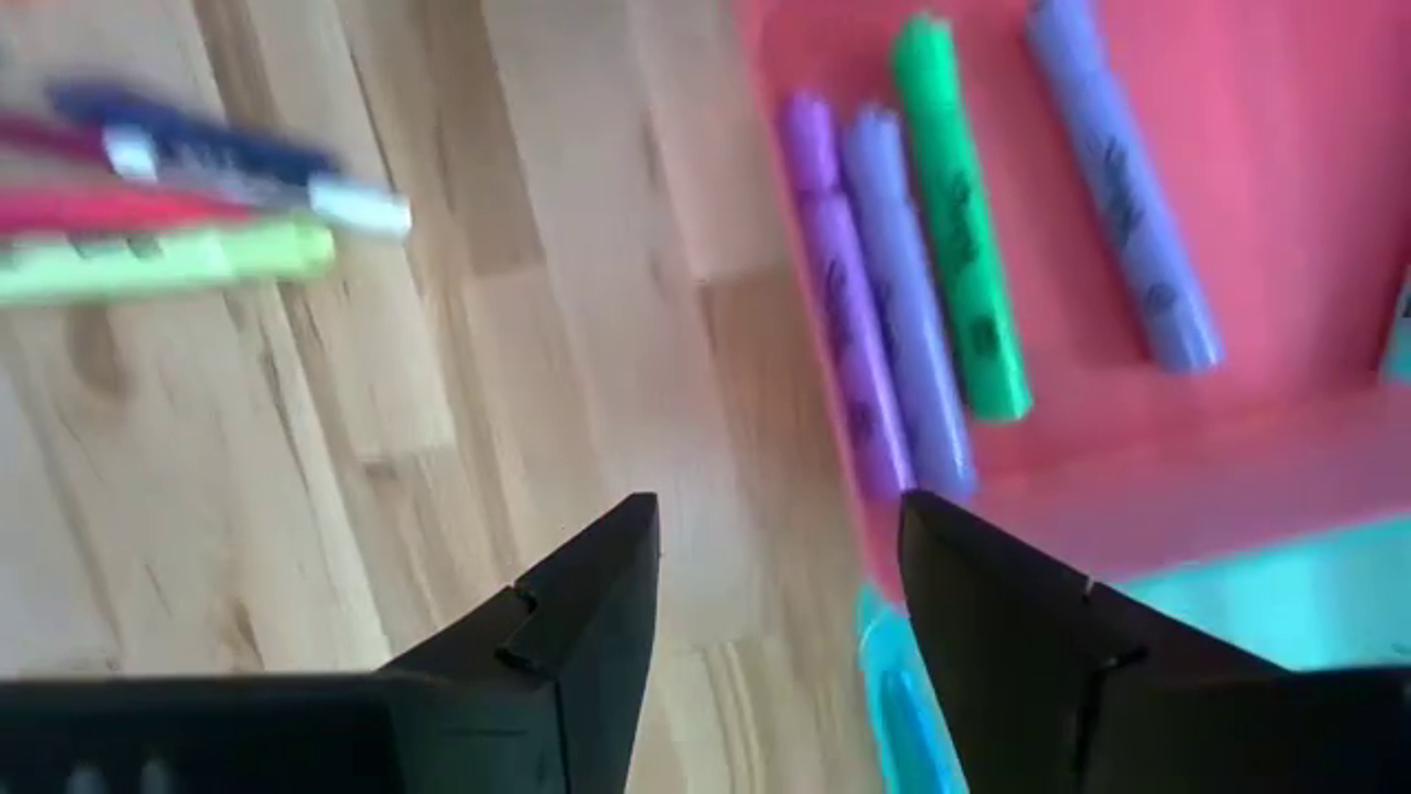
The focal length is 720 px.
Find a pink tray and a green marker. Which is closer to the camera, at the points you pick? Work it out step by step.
Pink tray: pixel (1162, 470), depth: about 23.4 cm
Green marker: pixel (922, 51), depth: about 20.7 cm
Comparison: 20.7 < 23.4
Closer to the camera: green marker
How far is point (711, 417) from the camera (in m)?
0.235
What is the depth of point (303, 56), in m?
0.223
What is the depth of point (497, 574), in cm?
24.2
